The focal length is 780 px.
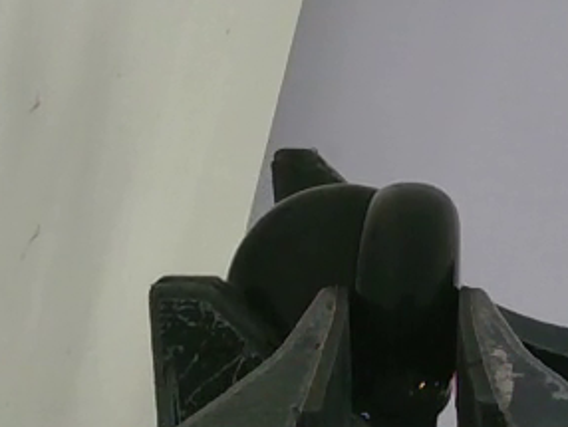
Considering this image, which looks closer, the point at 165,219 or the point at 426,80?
the point at 165,219

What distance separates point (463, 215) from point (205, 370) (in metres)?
0.605

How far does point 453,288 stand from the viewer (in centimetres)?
13.9

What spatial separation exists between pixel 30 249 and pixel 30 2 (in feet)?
0.336

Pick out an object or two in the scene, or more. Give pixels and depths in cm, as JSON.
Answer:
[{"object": "black round charging case", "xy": [410, 251], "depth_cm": 13.7}]

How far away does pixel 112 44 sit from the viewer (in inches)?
14.42

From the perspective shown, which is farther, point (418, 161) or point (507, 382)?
point (418, 161)

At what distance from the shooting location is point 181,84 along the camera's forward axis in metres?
0.461

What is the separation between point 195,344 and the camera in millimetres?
145

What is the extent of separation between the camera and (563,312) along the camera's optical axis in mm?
693

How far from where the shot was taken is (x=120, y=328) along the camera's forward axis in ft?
1.516

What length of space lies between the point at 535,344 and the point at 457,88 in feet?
1.750

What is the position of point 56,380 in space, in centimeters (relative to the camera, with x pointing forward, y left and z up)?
(39.6, 10.8, -8.0)

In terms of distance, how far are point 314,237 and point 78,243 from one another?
0.251 meters

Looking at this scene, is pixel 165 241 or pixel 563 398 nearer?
pixel 563 398

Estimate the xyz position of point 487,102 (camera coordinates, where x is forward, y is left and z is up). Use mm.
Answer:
(726, -195, 107)

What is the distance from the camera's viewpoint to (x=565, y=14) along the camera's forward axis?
2.352 ft

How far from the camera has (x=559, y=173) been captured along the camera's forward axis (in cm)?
70.6
